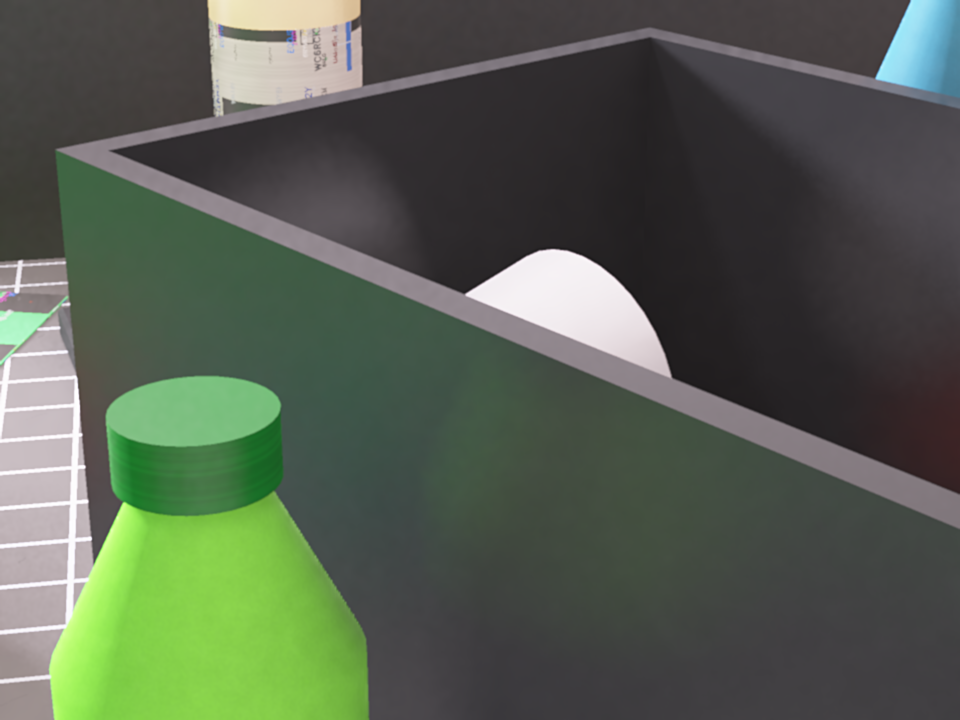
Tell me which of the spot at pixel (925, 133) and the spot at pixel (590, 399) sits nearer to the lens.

The spot at pixel (590, 399).

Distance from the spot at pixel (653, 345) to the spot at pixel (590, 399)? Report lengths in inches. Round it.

Roughly 6 in.

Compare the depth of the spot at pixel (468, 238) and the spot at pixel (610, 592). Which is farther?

The spot at pixel (468, 238).

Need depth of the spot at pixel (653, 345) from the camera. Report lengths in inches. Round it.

Roughly 19 in.

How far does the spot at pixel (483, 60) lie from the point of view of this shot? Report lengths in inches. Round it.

Roughly 40 in.

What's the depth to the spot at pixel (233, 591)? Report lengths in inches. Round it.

Roughly 13 in.

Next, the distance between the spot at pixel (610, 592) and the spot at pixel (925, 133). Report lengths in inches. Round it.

Roughly 8 in.

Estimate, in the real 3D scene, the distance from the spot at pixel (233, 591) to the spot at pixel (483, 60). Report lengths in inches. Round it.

Roughly 28 in.

